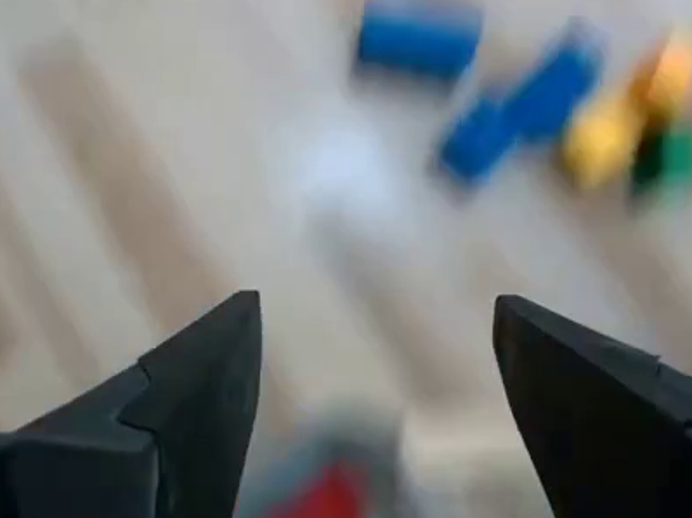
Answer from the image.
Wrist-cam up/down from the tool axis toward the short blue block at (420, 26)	up
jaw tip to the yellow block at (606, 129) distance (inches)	11.0
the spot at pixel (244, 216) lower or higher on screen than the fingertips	higher
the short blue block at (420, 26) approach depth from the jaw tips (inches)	9.1
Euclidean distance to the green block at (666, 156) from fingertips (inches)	11.1
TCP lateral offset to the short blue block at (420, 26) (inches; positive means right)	1.5
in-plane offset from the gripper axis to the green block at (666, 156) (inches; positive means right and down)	(7.1, 0.9)
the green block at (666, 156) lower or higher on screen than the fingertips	higher
